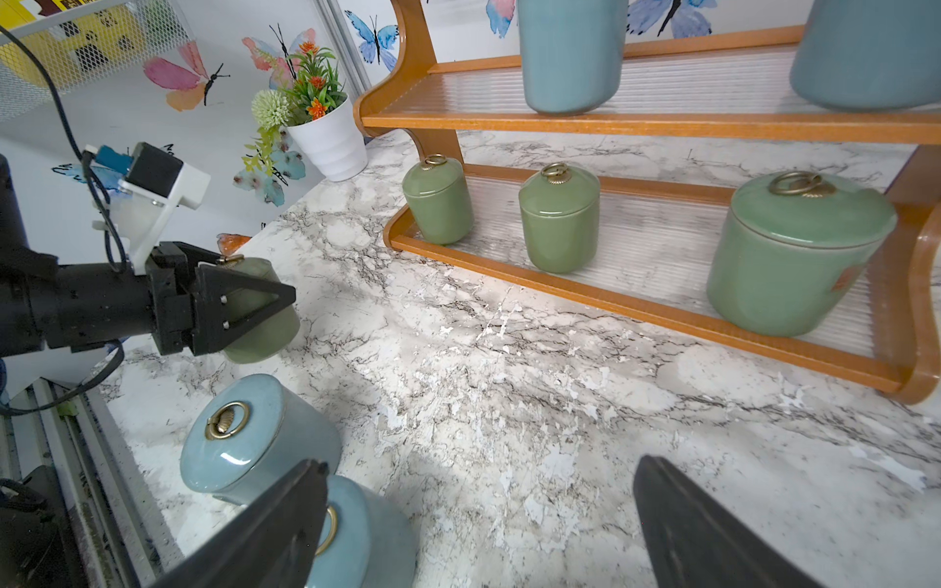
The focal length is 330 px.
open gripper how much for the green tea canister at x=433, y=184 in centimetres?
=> 7.0 centimeters
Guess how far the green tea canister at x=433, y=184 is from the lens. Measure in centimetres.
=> 36.4 centimeters
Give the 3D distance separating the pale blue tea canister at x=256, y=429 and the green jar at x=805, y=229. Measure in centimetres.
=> 37.1 centimeters
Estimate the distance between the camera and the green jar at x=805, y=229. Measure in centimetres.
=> 19.6 centimeters
